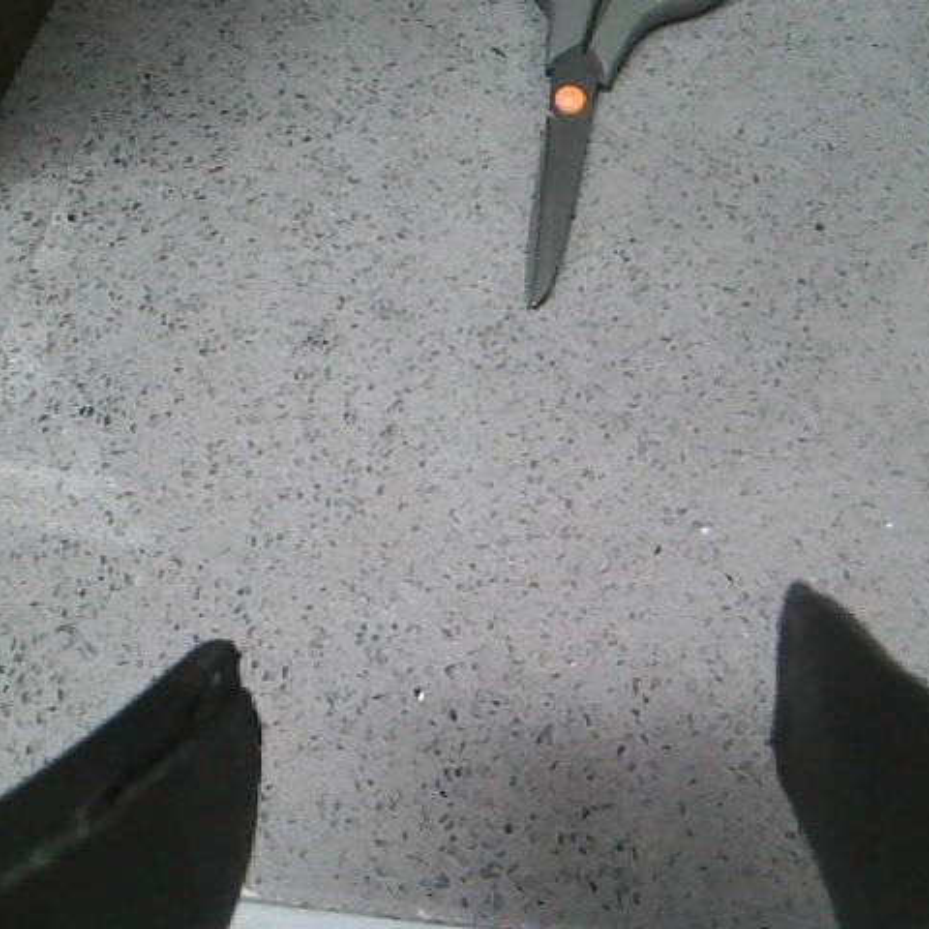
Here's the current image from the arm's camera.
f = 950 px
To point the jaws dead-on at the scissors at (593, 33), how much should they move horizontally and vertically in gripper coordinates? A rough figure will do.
right: 3 cm / up: 9 cm
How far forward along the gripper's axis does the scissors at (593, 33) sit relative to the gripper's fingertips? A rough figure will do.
~27 cm
